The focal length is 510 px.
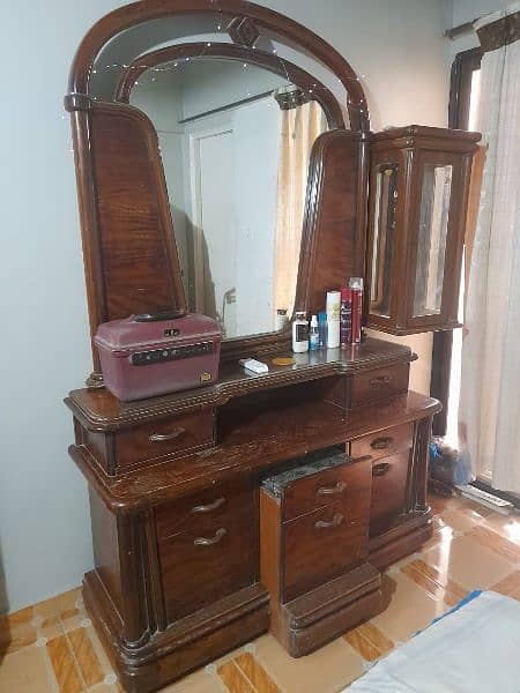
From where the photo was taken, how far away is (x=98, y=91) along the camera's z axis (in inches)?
55.1

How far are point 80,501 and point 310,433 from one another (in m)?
0.78

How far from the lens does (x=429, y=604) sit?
1.70 metres

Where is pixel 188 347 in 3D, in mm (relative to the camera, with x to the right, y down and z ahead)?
(-190, 2, 1372)

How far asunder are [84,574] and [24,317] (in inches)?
34.6

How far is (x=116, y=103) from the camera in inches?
54.4

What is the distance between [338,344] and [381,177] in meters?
0.62

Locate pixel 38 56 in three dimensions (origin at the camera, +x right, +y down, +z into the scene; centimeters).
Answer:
(-57, -75, 133)

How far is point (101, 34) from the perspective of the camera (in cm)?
134

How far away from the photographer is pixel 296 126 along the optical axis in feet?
5.71

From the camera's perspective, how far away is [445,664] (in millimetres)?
875

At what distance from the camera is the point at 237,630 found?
149 centimetres

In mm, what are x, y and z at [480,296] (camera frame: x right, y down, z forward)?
(921, -210, 2150)

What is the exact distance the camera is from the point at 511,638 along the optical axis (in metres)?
0.93

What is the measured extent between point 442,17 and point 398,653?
7.54 feet

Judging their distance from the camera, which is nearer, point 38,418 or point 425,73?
point 38,418

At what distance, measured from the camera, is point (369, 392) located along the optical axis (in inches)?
69.1

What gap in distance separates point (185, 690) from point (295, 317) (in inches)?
46.0

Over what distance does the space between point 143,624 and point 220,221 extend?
118 cm

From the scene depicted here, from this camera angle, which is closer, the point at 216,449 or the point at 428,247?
the point at 216,449
